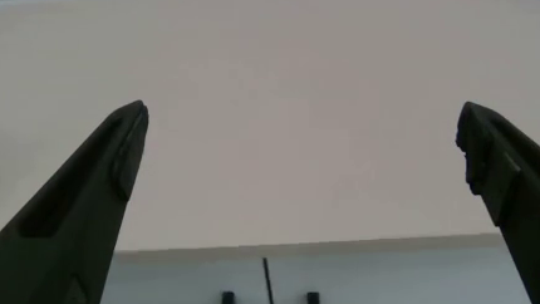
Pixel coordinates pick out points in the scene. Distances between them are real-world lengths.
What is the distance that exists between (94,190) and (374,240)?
25.9 centimetres

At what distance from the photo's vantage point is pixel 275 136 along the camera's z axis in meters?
0.37

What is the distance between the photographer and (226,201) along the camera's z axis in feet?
1.10

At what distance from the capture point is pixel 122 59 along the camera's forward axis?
1.559 feet

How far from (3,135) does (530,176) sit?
1.481 ft

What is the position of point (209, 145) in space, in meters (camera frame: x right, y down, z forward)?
(-0.055, -0.007, 0.374)

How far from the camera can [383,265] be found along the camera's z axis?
0.34m

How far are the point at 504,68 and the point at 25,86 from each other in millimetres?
520

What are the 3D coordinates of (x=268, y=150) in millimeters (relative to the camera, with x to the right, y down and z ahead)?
(-2, -2, 364)

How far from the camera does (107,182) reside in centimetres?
9.3

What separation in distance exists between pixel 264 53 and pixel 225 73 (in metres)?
0.05

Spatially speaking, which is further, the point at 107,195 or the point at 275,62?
the point at 275,62

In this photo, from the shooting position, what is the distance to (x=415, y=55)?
438 mm

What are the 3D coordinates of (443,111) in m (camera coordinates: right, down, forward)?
(0.162, -0.038, 0.378)

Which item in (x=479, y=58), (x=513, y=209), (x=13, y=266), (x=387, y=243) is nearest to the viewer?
(x=13, y=266)

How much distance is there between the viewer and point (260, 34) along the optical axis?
1.599ft

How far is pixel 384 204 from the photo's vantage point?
0.32 metres

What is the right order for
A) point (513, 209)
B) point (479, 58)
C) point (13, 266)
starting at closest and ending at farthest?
1. point (13, 266)
2. point (513, 209)
3. point (479, 58)

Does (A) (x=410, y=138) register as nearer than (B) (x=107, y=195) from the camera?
No

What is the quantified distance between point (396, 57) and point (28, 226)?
0.42m

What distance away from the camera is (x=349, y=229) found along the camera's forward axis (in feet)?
1.03

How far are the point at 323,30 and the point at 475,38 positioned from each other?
175 mm

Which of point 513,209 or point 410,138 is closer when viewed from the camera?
point 513,209
